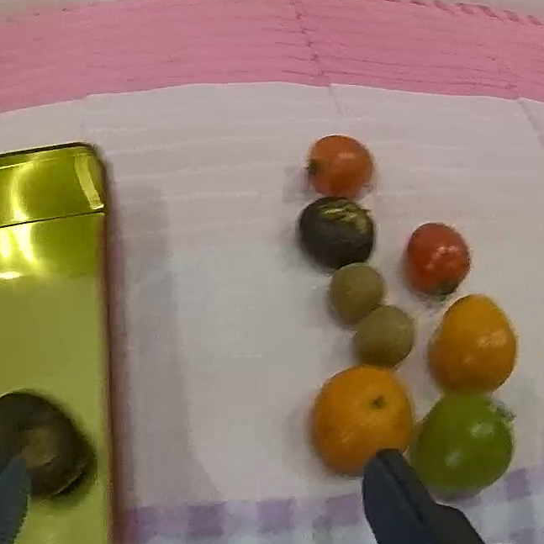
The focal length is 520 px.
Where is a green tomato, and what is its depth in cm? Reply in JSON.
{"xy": [464, 442], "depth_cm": 15.8}
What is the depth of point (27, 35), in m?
0.362
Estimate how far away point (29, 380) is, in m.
0.210
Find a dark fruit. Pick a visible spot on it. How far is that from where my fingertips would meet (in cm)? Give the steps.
Where the fingertips would meet: pixel (197, 453), depth ~ 13.1 cm
Dark fruit: pixel (334, 226), depth ~ 21.9 cm
Forward = object depth - fingertip depth = 21.9 - 13.1 = 8.8 cm
Right of the fingertips ~ 5.9 cm
Down from the fingertips ~ -7.5 cm
Total distance = sqrt(forward**2 + right**2 + down**2) = sqrt(8.8**2 + 5.9**2 + (-7.5)**2) = 13.0 cm
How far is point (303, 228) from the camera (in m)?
0.226
